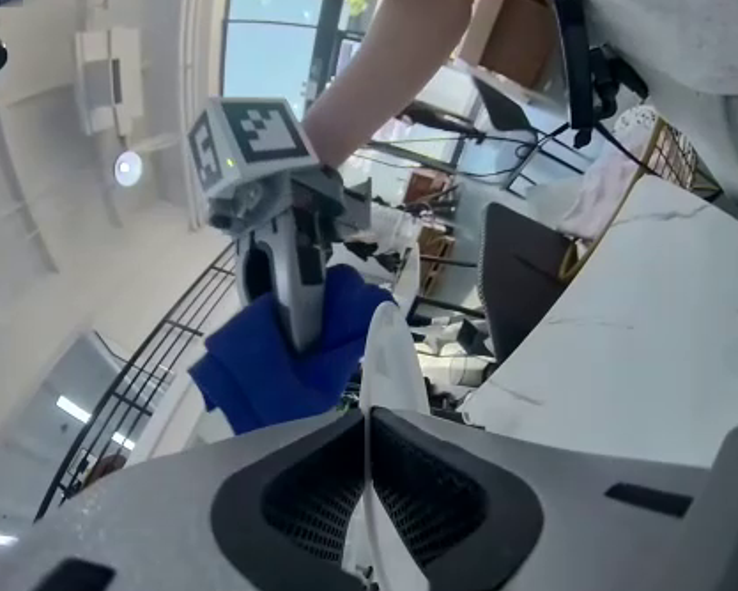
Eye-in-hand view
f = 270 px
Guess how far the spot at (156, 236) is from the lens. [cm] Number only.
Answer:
443.5
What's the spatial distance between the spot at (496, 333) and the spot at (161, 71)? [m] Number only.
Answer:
5.639
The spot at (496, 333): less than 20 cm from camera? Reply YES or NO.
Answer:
NO
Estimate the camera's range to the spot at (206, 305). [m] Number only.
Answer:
3.827
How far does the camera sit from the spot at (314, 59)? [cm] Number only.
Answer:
319.7
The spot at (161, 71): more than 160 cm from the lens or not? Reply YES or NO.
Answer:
YES
